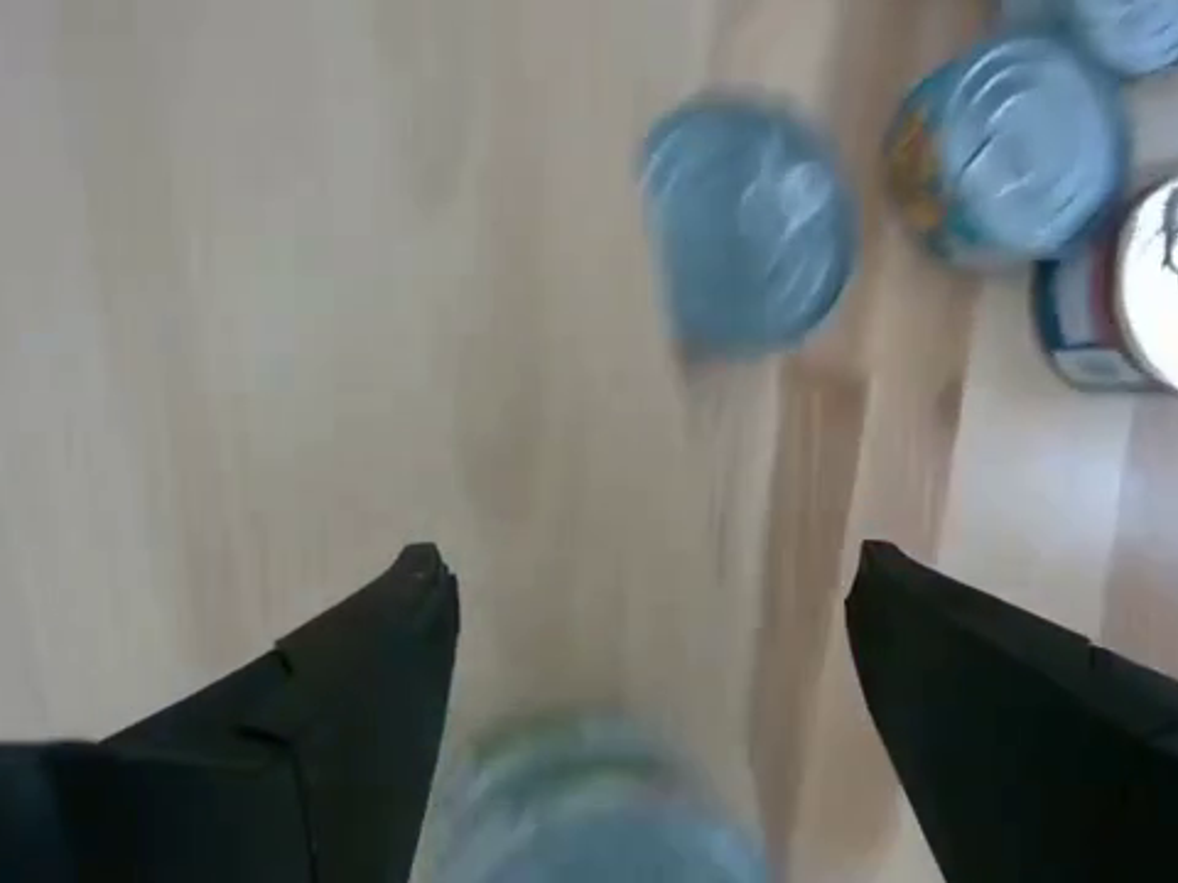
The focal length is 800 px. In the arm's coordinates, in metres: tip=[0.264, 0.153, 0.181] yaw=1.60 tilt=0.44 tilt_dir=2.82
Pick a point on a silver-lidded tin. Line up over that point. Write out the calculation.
Silver-lidded tin: pixel (1162, 310)
Spot straight below the gripper: (544, 540)
Error right in the image ≈ 0.237 m
Error up in the image ≈ 0.082 m
Image right, in the arm's axes = (cos(yaw), sin(yaw)) = (cos(1.60), sin(1.60)) = (-0.029, 1.000)
Image up, in the arm's axes = (-sin(yaw), cos(yaw)) = (-1.000, -0.029)
Move = error right × image right + error up × image up = 0.237 × (-0.029, 1.000) + 0.082 × (-1.000, -0.029) = (-0.089, 0.235) m
Target = tip + move = (0.264, 0.153) + (-0.089, 0.235) = (0.175, 0.388) m
Length of the move = √((-0.089)² + 0.235²) = 0.251 m
Lined up already (within 0.02 m)? 0.251 ≥ 0.02, so no
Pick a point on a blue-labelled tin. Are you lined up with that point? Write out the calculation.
Blue-labelled tin: pixel (1007, 143)
Spot straight below the gripper: (544, 540)
Error right in the image ≈ 0.173 m
Error up in the image ≈ 0.141 m
Image right, in the arm's axes = (cos(yaw), sin(yaw)) = (cos(1.60), sin(1.60)) = (-0.029, 1.000)
Image up, in the arm's axes = (-sin(yaw), cos(yaw)) = (-1.000, -0.029)
Move = error right × image right + error up × image up = 0.173 × (-0.029, 1.000) + 0.141 × (-1.000, -0.029) = (-0.146, 0.169) m
Target = tip + move = (0.264, 0.153) + (-0.146, 0.169) = (0.118, 0.322) m
Length of the move = √((-0.146)² + 0.169²) = 0.223 m
Lined up (within 0.02 m)? 0.223 ≥ 0.02, so no
